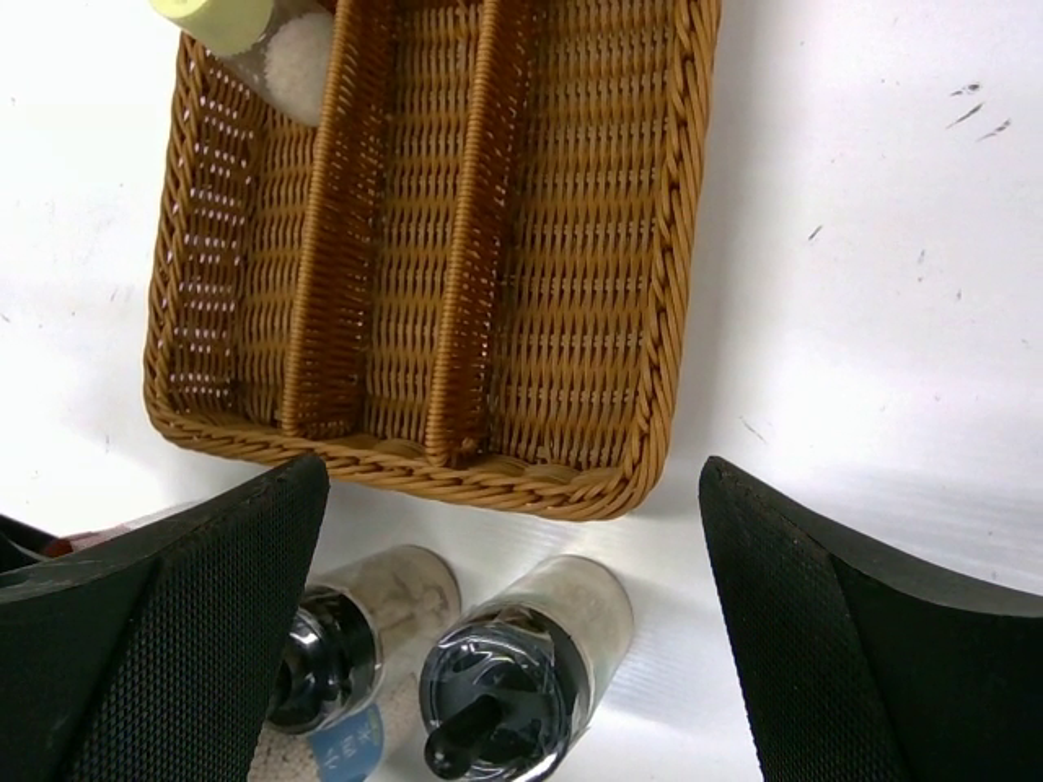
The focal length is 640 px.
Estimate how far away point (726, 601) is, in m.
0.127
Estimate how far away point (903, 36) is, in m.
0.292
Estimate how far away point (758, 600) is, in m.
0.109
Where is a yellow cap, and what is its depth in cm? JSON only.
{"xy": [225, 25], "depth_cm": 29.4}
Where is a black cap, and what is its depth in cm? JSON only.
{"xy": [506, 685], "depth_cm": 22.8}
